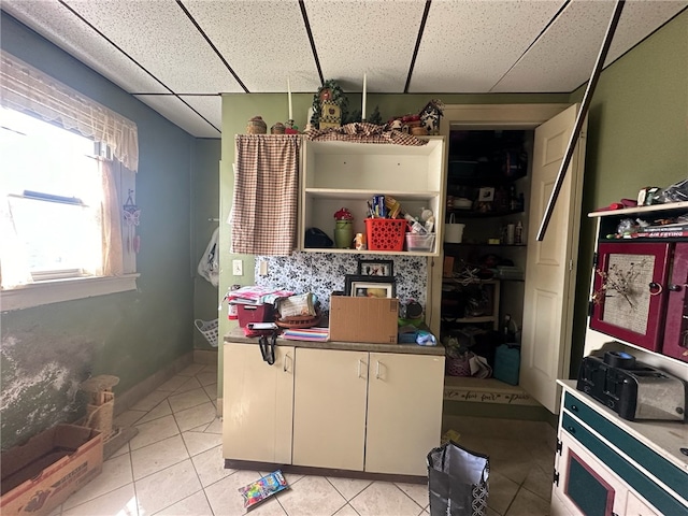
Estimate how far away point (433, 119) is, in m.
1.76
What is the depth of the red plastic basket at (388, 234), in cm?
174.6
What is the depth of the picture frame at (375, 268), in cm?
199.7
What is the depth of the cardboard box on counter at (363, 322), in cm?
161.0
